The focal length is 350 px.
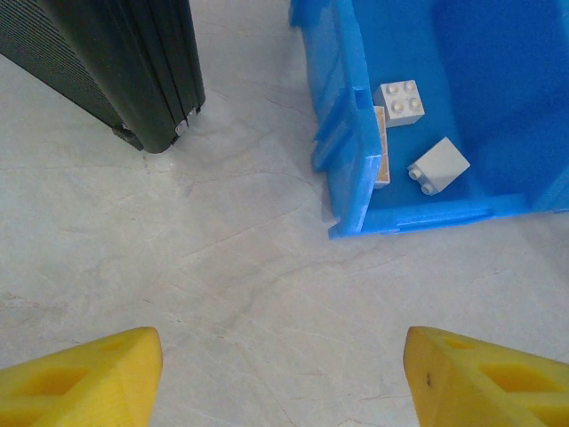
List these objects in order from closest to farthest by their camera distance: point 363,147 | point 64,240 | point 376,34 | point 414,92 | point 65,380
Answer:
1. point 65,380
2. point 363,147
3. point 64,240
4. point 414,92
5. point 376,34

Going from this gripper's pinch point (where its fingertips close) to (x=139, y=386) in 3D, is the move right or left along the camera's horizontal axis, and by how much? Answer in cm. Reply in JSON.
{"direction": "left", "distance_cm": 3.3}

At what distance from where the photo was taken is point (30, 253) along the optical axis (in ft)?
0.827

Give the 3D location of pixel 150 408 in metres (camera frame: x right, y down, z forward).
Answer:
(-0.033, 0.049, 0.088)

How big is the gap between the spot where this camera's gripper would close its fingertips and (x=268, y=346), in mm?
181

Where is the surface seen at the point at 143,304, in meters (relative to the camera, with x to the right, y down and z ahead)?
(-0.100, 0.066, 0.256)

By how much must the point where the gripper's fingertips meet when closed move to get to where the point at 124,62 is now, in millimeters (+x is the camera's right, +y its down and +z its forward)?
(-71, -104, 64)

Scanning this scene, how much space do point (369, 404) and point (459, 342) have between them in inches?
8.59

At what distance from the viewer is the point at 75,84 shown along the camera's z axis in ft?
0.692

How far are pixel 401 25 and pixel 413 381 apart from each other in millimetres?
333

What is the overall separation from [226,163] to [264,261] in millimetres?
84

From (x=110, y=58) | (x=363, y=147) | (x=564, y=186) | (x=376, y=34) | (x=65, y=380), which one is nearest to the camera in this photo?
(x=65, y=380)

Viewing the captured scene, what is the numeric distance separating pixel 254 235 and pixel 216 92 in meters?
0.125

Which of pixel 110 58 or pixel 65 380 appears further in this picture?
pixel 110 58

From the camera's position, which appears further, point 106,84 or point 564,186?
point 564,186

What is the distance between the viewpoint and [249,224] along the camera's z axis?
0.906ft

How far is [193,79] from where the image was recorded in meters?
0.224

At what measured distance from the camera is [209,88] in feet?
0.960

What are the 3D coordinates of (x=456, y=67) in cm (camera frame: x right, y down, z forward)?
(15.5, -12.9, 30.3)

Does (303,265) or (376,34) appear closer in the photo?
(303,265)

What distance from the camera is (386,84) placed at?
287mm

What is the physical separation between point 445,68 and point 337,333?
255 mm

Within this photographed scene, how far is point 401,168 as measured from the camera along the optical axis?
298 millimetres

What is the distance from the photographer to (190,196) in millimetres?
274

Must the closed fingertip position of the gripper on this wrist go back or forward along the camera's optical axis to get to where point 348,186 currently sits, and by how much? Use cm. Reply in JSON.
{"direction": "forward", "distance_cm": 11.1}

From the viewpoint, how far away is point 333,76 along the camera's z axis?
0.215m

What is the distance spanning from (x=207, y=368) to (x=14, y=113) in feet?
0.805
